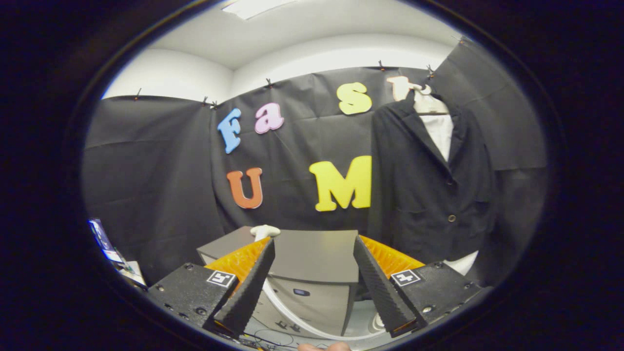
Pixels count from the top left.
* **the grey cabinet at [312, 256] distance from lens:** 38.9 cm.
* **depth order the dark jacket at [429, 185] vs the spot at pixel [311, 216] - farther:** The spot at pixel [311, 216].
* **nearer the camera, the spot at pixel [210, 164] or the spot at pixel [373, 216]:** The spot at pixel [373, 216].
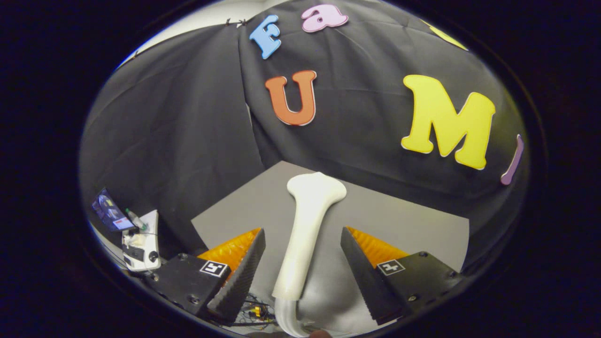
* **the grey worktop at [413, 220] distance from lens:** 18.5 cm.
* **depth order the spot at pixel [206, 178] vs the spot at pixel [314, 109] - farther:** The spot at pixel [206, 178].
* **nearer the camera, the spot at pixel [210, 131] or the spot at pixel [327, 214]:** The spot at pixel [327, 214].
